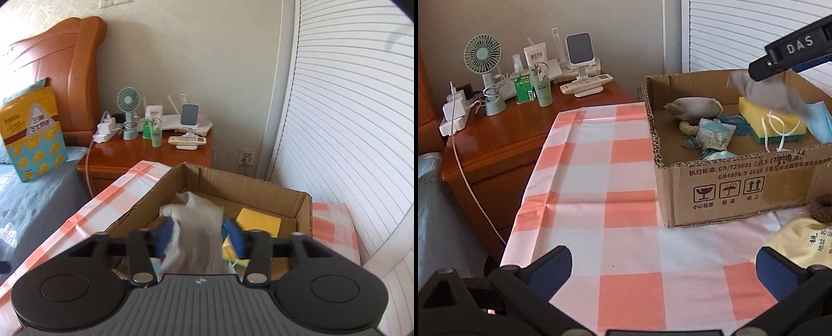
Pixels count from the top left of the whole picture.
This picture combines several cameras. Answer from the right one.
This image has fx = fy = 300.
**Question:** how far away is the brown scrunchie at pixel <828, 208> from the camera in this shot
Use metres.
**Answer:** ~0.236m

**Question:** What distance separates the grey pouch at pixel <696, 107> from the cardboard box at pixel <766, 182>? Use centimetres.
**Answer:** ~15.7cm

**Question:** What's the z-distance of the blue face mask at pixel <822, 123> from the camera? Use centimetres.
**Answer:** ~25.4cm

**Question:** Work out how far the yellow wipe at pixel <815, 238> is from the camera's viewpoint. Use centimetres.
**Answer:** ~21.4cm

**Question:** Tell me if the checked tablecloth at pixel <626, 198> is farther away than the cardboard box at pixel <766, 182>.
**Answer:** yes

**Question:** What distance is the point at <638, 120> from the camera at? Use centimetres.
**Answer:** ~47.2cm

